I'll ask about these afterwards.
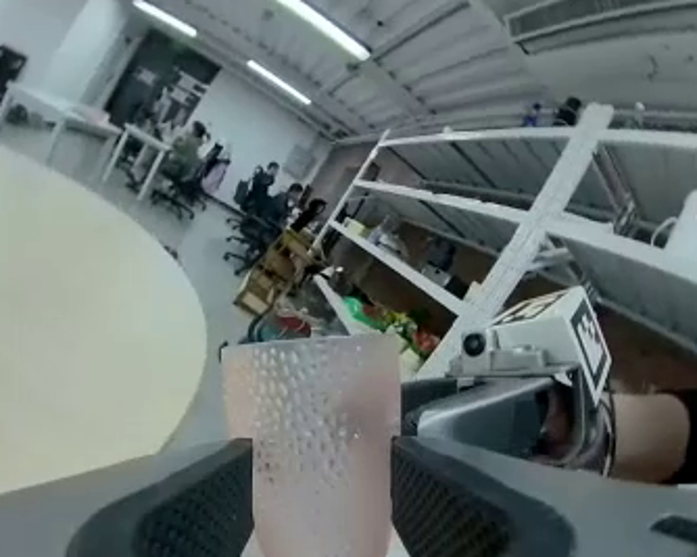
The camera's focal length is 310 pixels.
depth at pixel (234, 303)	2.6 meters
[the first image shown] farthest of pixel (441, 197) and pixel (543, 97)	Pixel (543, 97)
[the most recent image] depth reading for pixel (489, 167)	2.0 meters
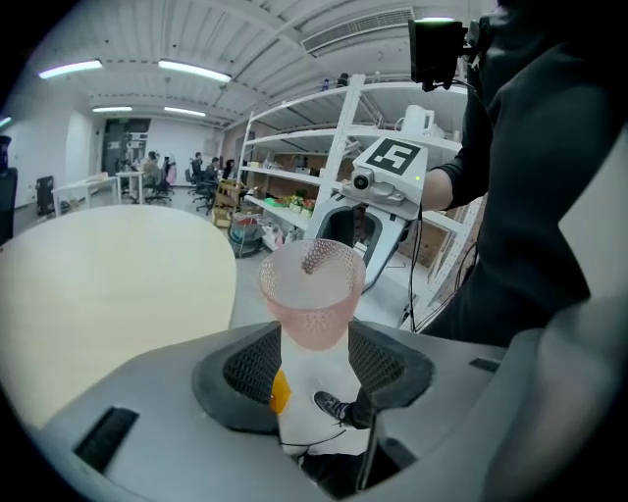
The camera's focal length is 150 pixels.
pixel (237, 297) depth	1.1 meters
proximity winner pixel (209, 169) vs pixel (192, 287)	Pixel (192, 287)
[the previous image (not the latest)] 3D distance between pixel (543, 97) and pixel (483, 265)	1.8 meters
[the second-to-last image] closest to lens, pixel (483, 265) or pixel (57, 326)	Pixel (57, 326)
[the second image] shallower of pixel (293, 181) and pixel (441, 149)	Pixel (441, 149)
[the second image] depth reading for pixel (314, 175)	1.3 meters
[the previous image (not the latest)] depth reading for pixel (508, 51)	2.1 meters
